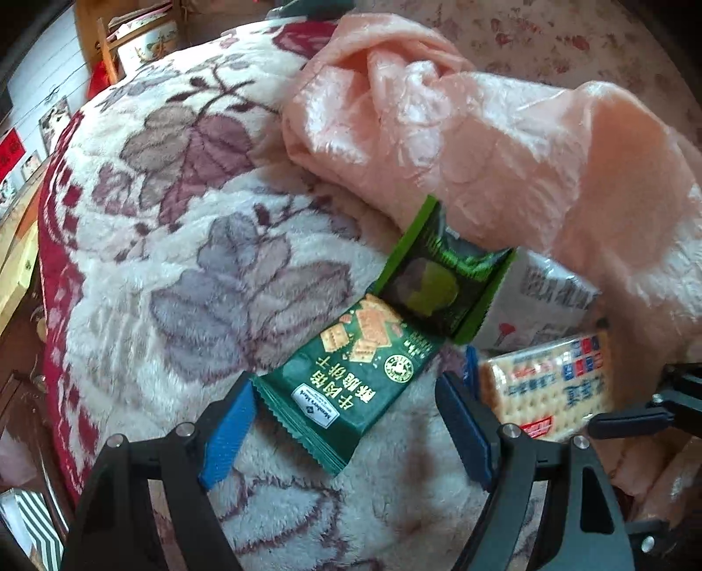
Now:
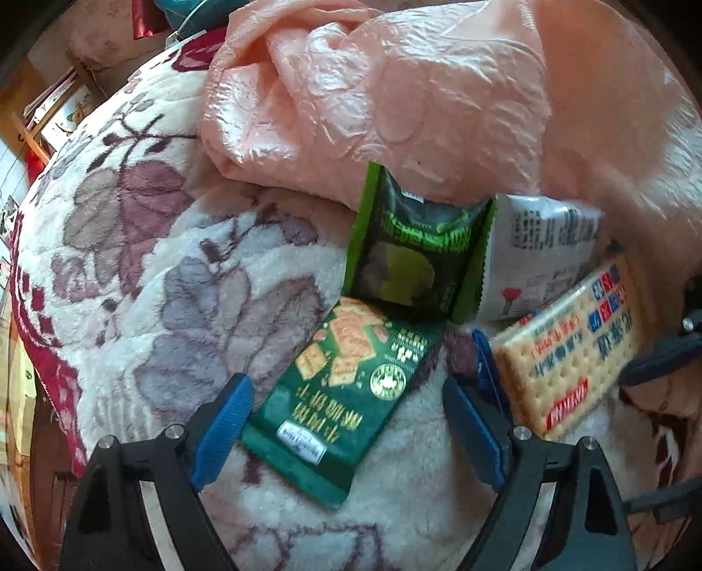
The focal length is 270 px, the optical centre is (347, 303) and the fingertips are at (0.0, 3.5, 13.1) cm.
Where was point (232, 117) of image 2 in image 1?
[319, 109]
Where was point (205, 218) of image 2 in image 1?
[261, 187]
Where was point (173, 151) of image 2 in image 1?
[252, 116]
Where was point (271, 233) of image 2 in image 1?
[320, 220]
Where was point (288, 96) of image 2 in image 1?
[373, 111]
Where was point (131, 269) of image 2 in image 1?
[175, 205]
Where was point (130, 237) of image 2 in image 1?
[185, 176]
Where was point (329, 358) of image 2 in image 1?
[351, 339]
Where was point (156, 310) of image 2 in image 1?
[195, 247]
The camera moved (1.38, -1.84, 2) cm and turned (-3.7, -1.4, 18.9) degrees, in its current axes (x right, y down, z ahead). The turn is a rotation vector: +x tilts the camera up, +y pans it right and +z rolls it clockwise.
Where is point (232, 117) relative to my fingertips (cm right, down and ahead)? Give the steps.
Match in image 1: (319, 109)
Lens distortion: too large to triangulate
Estimated depth ≈ 14.9 cm
Right of the camera ≈ -8.3 cm
Down from the camera ≈ -13.5 cm
Offset = (right, down, depth) - fingertips = (-8.3, -13.5, 14.9) - (0.0, 3.5, 13.1) = (-8.3, -17.0, 1.8) cm
Is that point where the fingertips would close? no
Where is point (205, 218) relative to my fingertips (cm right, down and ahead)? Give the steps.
Match in image 1: (261, 187)
Lens distortion: too large to triangulate
Estimated depth ≈ 18.9 cm
Right of the camera ≈ -11.5 cm
Down from the camera ≈ -6.8 cm
Offset = (right, down, depth) - fingertips = (-11.5, -6.8, 18.9) - (0.0, 3.5, 13.1) = (-11.5, -10.3, 5.8) cm
Is that point where the fingertips would close? no
